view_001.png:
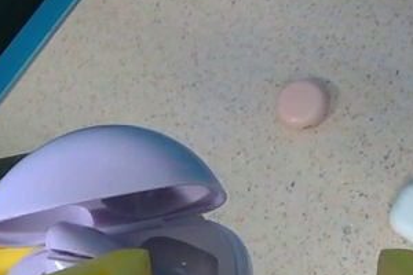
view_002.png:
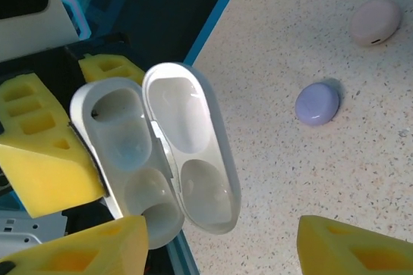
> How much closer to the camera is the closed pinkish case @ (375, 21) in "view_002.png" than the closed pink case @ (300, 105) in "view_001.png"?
20.8 cm
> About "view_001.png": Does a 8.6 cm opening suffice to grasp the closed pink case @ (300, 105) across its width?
yes
